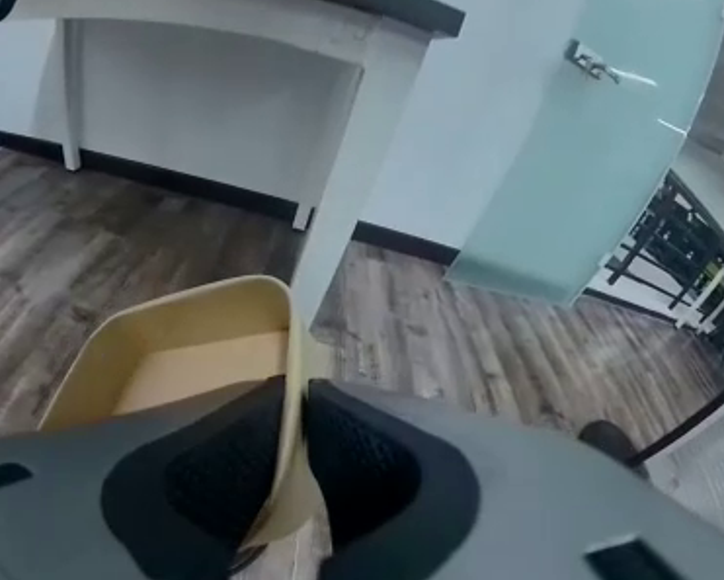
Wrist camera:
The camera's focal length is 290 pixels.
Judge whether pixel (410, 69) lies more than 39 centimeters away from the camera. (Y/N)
N.
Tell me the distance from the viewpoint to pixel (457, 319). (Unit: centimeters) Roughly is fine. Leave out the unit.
132
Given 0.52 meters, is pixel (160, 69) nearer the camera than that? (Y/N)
N.
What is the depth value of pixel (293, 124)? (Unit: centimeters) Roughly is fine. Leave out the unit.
99
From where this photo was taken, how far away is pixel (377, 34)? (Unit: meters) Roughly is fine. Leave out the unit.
0.22
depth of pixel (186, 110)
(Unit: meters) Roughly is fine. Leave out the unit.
0.89
